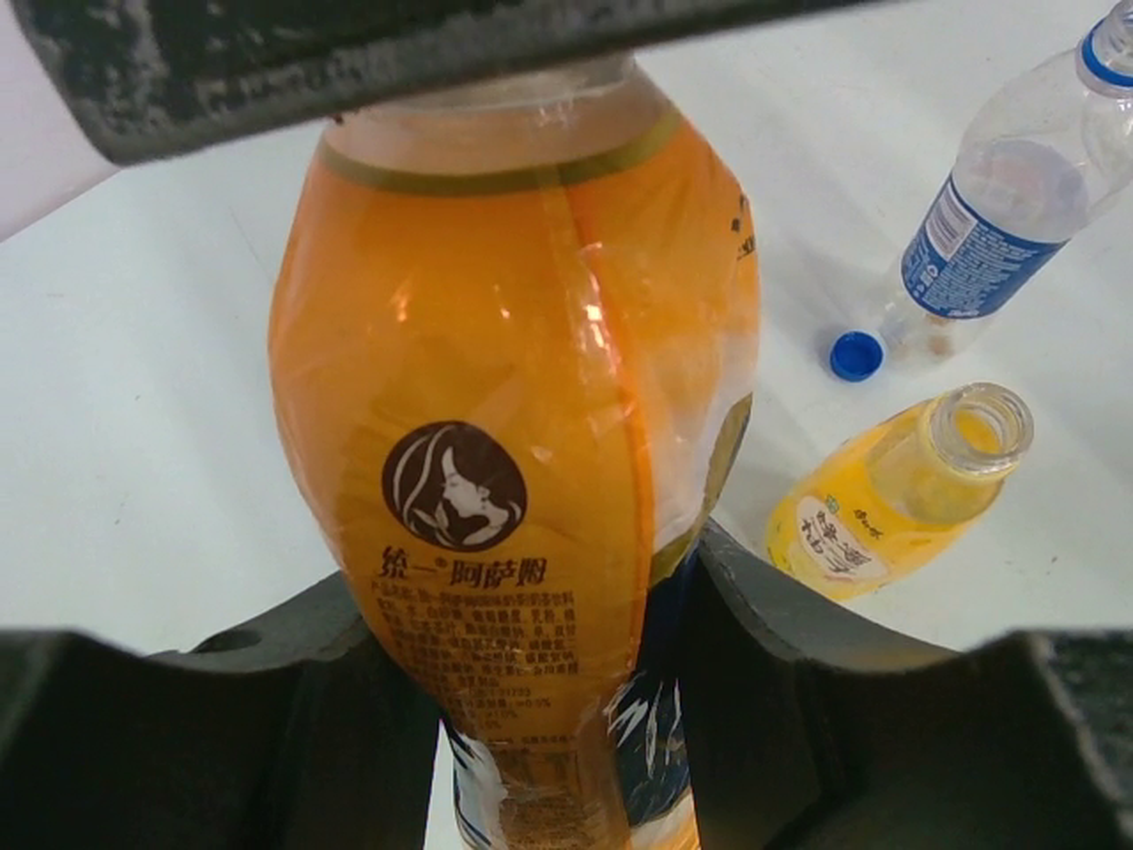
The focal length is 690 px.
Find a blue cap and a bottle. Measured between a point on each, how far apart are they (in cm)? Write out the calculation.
Blue cap: pixel (855, 355), depth ≈ 44.3 cm
Bottle: pixel (514, 340), depth ≈ 7.0 cm
Gap across the image ≈ 19.2 cm
Depth gap = 44.3 - 7.0 = 37.3 cm
Straight-line distance = √(gap across the image² + depth gap²) = √(19.2² + 37.3²) = 42.0 cm
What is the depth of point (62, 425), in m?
0.493
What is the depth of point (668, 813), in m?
0.124
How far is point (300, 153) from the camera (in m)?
0.554
